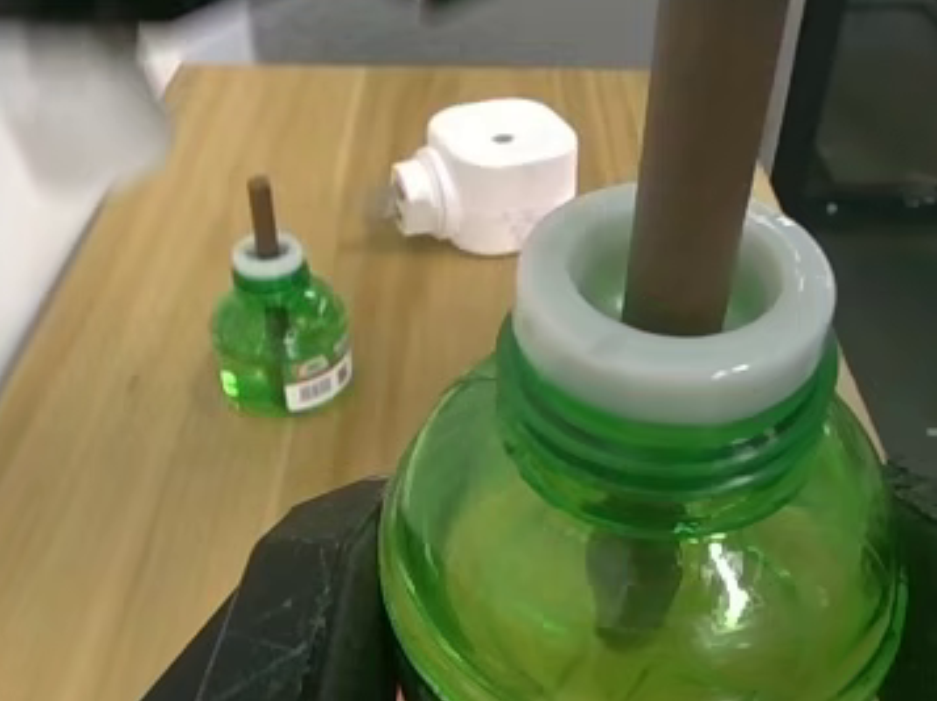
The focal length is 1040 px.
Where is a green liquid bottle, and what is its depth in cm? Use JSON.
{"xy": [644, 581], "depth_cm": 7.1}
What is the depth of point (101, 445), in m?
0.33
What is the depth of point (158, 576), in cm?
29.1
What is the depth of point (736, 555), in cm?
7.2
